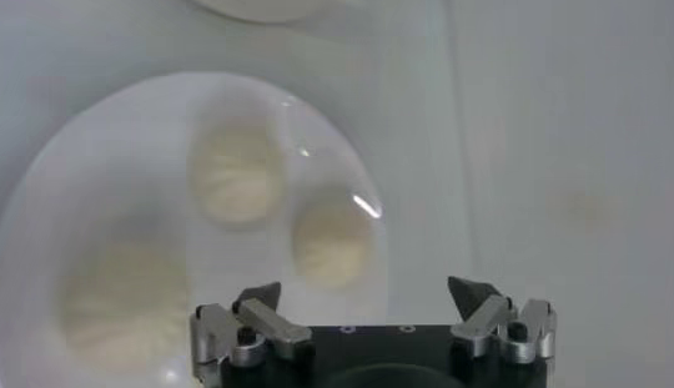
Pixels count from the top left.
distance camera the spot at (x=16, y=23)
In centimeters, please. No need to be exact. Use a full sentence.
From where the picture was taken, the spot at (x=16, y=23) is about 27 cm away.
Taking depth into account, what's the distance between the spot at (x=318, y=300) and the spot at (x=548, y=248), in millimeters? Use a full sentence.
Measured point to point, the spot at (x=318, y=300) and the spot at (x=548, y=248) are 308 mm apart.
